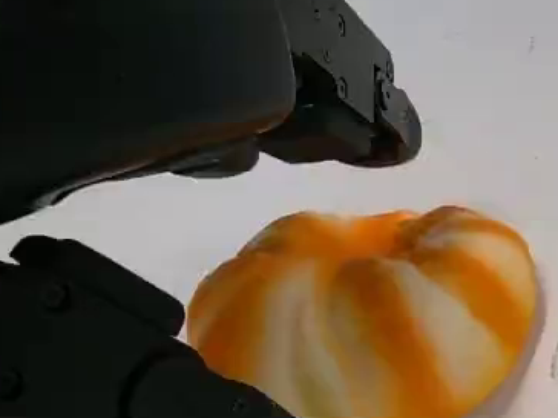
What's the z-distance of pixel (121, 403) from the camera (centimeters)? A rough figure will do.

The distance from the camera to pixel (121, 403) is 9 cm.

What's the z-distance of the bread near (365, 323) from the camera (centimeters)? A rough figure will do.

The distance from the camera to the bread near (365, 323) is 15 cm.

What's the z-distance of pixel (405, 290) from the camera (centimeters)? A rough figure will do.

The distance from the camera to pixel (405, 290) is 15 cm.

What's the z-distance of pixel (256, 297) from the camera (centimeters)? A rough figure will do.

The distance from the camera to pixel (256, 297) is 16 cm.

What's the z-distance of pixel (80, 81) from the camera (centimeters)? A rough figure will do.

The distance from the camera to pixel (80, 81) is 6 cm.

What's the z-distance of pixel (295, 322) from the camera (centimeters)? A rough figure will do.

The distance from the camera to pixel (295, 322) is 15 cm.

